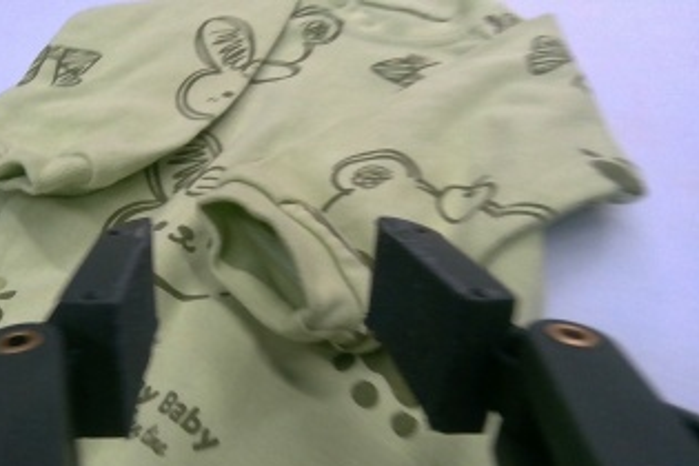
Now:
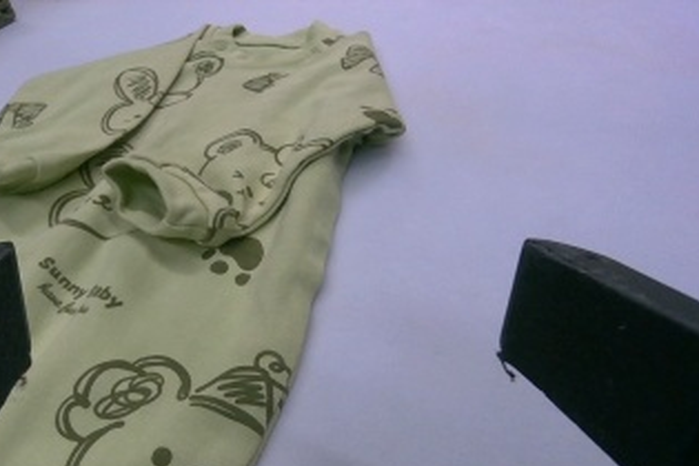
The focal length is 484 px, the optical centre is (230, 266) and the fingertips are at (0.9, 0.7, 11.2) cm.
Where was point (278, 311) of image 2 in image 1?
out of view
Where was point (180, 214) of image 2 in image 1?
[325, 311]
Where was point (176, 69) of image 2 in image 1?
[278, 27]
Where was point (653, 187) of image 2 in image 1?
out of view
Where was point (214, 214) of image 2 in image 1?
[366, 307]
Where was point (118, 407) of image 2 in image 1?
out of view
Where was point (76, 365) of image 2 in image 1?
out of view
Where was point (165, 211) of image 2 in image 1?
[300, 300]
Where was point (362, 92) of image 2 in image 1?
[571, 122]
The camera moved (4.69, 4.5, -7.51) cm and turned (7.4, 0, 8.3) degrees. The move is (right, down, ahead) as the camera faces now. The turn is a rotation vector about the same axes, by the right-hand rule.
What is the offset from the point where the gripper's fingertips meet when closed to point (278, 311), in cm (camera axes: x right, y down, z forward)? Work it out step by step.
Match in image 1: out of view, so can't triangulate
Depth ≈ 17.4 cm
Right of the camera = (x - centre x) × depth / focal length = (278 - 230) × 17.4 / 484 = 1.7 cm
Down from the camera = (y - centre y) × depth / focal length = (311 - 266) × 17.4 / 484 = 1.6 cm
Offset = (right, down, depth) - fingertips = (1.7, 1.6, 17.4) - (0.9, 0.7, 11.2) = (0.8, 0.9, 6.2) cm
Is that point where the fingertips would close? no
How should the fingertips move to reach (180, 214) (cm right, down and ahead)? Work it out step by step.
Match in image 1: (325, 311)
Lens distortion: small
Without the rotation = (325, 311) rotated by (-7.4, 0, -8.3) degrees = (337, 360)
Shift in x = 337 - 180 = 157 px
Pixels from centre = 337 - 230 = 107 px
Depth = (focal length × move right - pixels from centre × move ahead) / shift = (484 × 4.69 - 107 × (-7.51)) / 157 = (2269.96 - (-803.57)) / 157 = 3073.53 / 157 = 19.6 cm
Right of the camera = (x - centre x) × depth / focal length = (180 - 230) × 19.6 / 484 = -2.0 cm
Down from the camera = (y - centre y) × depth / focal length = (214 - 266) × 19.6 / 484 = -2.1 cm
Offset = (right, down, depth) - fingertips = (-2.0, -2.1, 19.6) - (0.9, 0.7, 11.2) = (-2.9, -2.8, 8.4) cm
Is that point where the fingertips would close? no
